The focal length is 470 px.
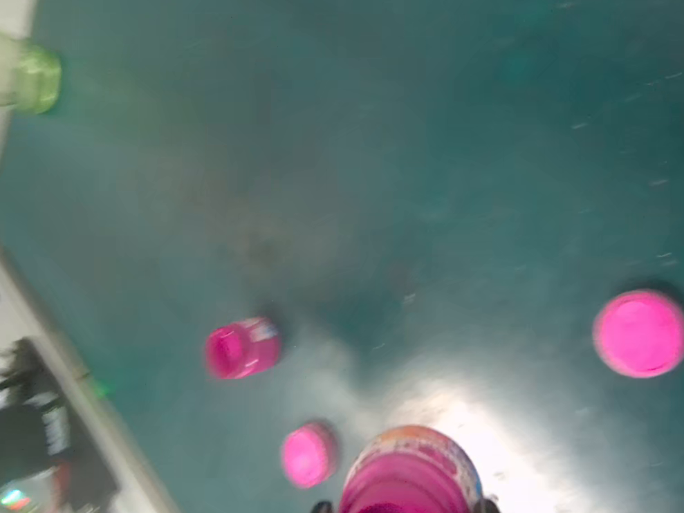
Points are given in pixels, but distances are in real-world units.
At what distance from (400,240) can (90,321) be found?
0.33 m

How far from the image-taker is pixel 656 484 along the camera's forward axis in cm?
18.5

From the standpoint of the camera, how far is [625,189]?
19.5 centimetres

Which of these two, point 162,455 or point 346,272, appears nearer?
point 346,272

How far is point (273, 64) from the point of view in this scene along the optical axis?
0.32m

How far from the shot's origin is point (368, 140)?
0.908 feet

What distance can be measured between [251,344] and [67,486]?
0.27 meters

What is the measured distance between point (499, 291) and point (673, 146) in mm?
96

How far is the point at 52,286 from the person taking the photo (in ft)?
1.64

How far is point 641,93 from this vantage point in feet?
0.63

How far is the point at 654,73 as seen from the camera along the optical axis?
7.45 inches

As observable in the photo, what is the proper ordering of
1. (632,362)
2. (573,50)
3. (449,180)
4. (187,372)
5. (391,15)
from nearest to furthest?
(632,362), (573,50), (449,180), (391,15), (187,372)

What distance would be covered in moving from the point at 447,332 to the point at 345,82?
0.504ft

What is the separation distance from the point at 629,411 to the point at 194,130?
0.33 m

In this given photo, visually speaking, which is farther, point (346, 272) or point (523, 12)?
point (346, 272)

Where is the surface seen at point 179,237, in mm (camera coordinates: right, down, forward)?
(-123, -14, 381)

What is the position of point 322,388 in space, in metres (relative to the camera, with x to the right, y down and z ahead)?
(-0.009, 0.077, 0.294)

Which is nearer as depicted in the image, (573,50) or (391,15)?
(573,50)

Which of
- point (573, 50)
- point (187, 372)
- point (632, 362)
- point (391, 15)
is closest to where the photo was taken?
point (632, 362)

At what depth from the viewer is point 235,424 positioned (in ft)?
1.11

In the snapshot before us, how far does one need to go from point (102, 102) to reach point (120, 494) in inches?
12.64

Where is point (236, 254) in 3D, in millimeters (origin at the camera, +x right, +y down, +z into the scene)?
(-72, -2, 342)

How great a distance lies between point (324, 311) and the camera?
0.29 meters
